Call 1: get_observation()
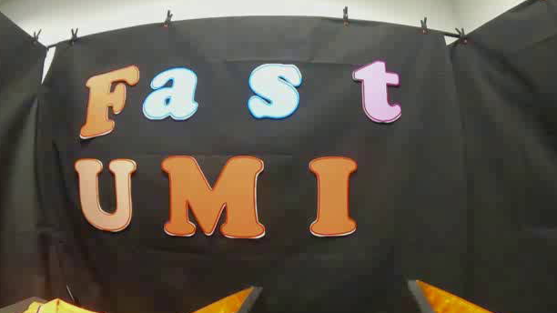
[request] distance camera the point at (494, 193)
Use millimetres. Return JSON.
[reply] {"value_mm": 868}
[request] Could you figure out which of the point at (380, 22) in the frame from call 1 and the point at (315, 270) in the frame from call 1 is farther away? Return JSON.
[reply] {"value": "point at (380, 22) in the frame from call 1"}
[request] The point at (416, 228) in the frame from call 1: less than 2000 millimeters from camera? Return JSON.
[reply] {"value": true}
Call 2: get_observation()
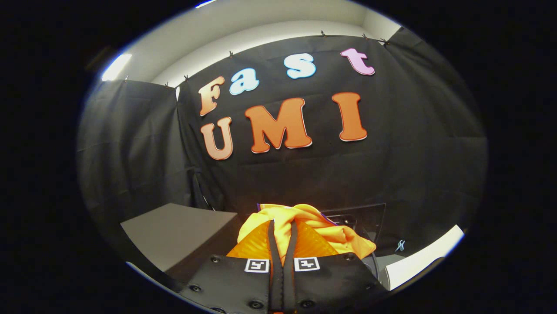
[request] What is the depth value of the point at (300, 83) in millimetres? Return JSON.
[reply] {"value_mm": 718}
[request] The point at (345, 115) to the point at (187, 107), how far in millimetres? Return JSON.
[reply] {"value_mm": 1260}
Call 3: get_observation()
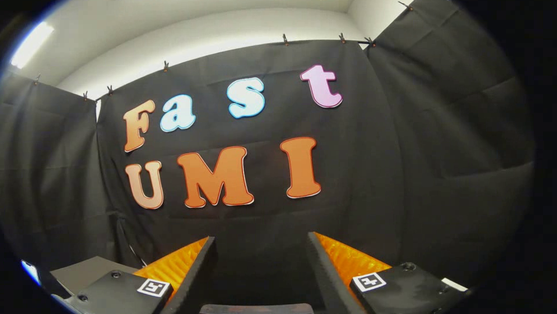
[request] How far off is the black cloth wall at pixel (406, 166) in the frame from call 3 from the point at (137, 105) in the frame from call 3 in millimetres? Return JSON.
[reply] {"value_mm": 1651}
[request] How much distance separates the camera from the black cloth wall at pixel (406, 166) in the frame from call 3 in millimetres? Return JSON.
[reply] {"value_mm": 817}
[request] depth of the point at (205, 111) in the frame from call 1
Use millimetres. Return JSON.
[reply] {"value_mm": 1057}
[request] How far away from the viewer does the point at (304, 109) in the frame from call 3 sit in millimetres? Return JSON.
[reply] {"value_mm": 886}
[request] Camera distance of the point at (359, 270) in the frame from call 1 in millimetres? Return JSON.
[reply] {"value_mm": 925}
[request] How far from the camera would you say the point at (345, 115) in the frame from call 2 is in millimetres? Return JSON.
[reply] {"value_mm": 679}
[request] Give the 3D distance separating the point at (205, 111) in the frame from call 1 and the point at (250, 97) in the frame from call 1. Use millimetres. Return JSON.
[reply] {"value_mm": 179}
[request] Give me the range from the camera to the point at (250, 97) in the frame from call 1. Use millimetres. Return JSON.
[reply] {"value_mm": 1064}
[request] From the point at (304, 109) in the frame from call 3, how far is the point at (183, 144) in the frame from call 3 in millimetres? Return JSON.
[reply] {"value_mm": 653}
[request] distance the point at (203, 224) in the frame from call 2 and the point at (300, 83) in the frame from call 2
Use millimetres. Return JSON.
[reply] {"value_mm": 897}
